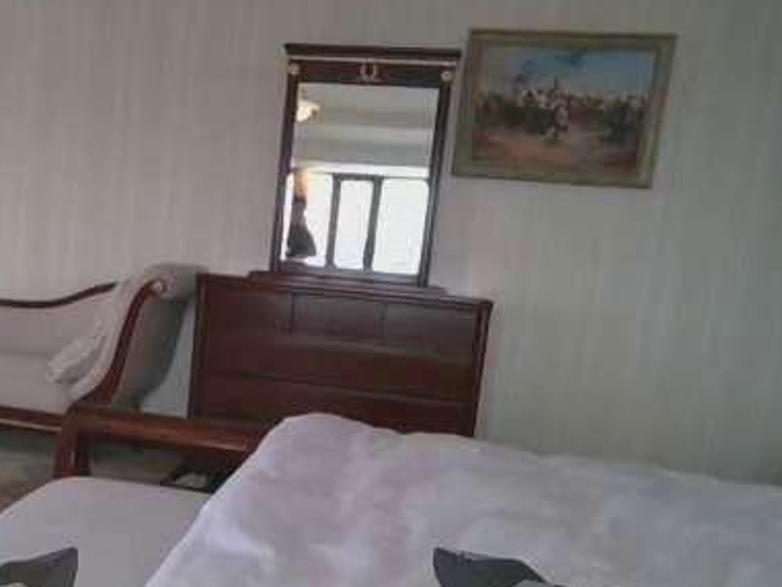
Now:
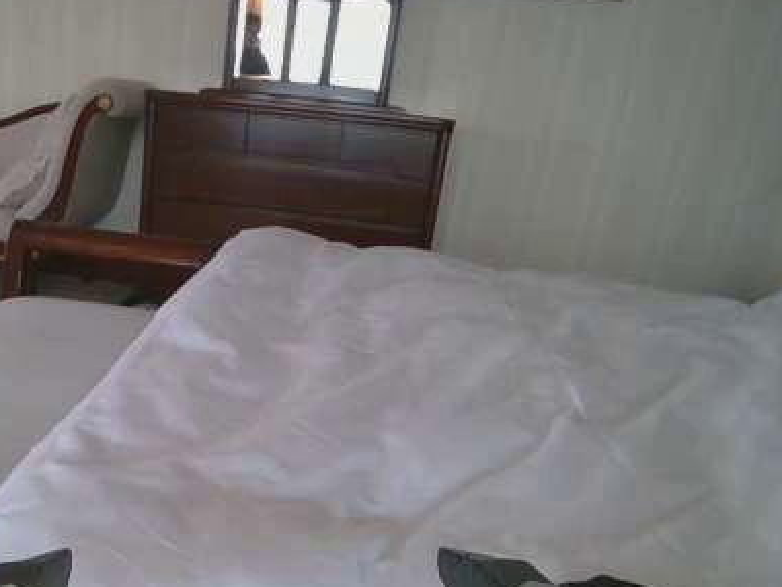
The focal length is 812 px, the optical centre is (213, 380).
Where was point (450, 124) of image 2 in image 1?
[489, 304]
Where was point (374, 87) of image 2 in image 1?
[414, 269]
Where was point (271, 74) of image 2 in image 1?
[317, 255]
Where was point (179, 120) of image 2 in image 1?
[228, 299]
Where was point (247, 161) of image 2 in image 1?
[293, 338]
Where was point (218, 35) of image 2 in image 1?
[265, 222]
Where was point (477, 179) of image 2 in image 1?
[519, 354]
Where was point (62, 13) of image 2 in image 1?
[122, 204]
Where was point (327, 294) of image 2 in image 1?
[366, 488]
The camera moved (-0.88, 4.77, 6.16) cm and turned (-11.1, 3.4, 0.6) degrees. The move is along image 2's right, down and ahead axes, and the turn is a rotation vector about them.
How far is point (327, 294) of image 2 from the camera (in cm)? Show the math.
In image 1: (366, 488)
Lens distortion: small
Without the rotation = (366, 488) rotated by (11.1, -3.4, -0.6) degrees = (316, 328)
Disparity in y = 328 − 294 = 34 px
Pixels from centre = 328 − 380 = -52 px
Depth = (focal length × move down − pixels from centre × move ahead) ÷ disparity = (812 × 4.77 − (-52) × 6.16) ÷ 34 = (3873.24 − (-320.32)) ÷ 34 = 4193.56 ÷ 34 = 123.3 cm
